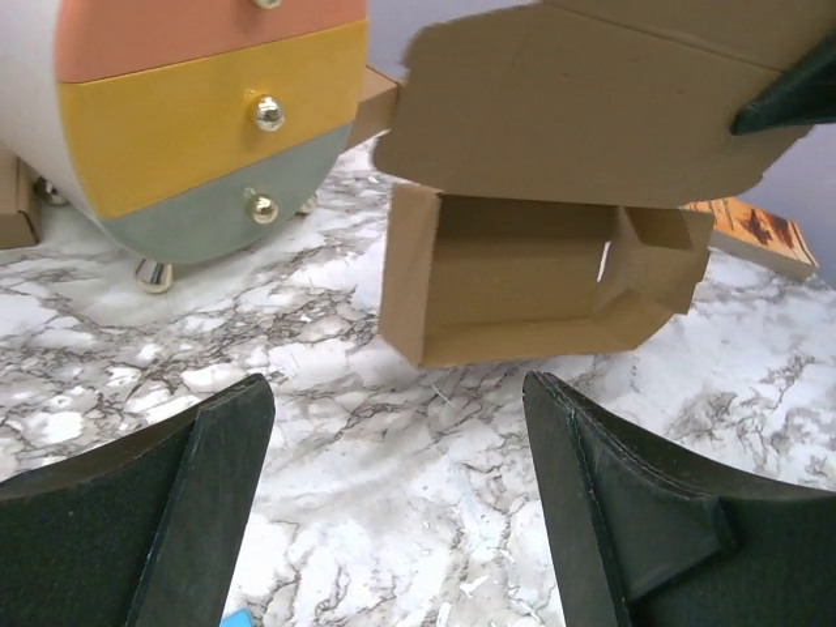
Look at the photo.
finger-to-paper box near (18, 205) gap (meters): 0.37
